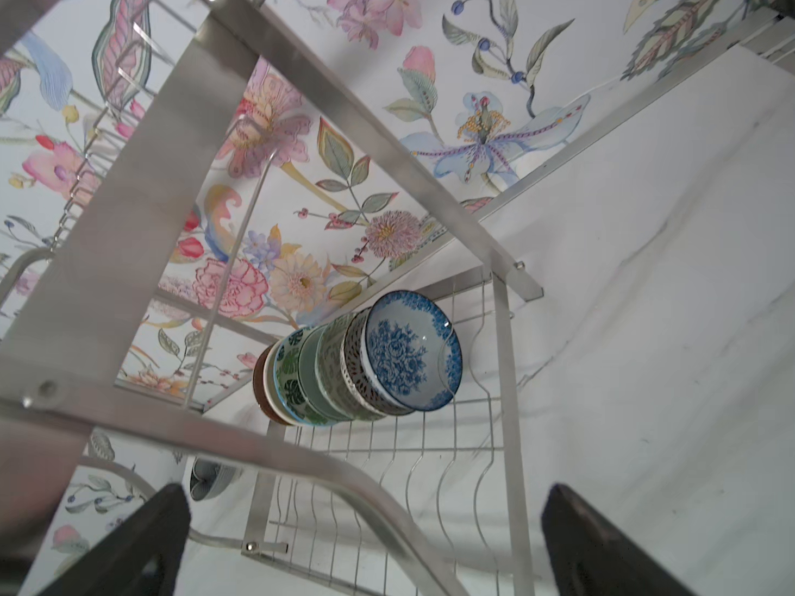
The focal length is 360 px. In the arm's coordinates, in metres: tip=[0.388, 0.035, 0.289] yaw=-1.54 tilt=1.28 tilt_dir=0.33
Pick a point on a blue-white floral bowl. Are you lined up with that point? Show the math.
Blue-white floral bowl: pixel (409, 348)
Spot straight below the gripper: (642, 569)
Offset right in the picture ≈ -0.131 m
Offset up in the picture ≈ 0.197 m
Picture right, in the arm's axes = (cos(yaw), sin(yaw)) = (cos(-1.54), sin(-1.54)) = (0.031, -1.000)
Picture up, in the arm's axes = (-sin(yaw), cos(yaw)) = (1.000, 0.031)
Move = offset right · picture right + offset up · picture up = -0.131 · (0.031, -1.000) + 0.197 · (1.000, 0.031) = (0.193, 0.137) m
New position = tip + move = (0.388, 0.035) + (0.193, 0.137) = (0.581, 0.172) m
Distance to move = √(0.193² + 0.137²) = 0.237 m
Lined up (within 0.02 m)? 0.237 ≥ 0.02, so no
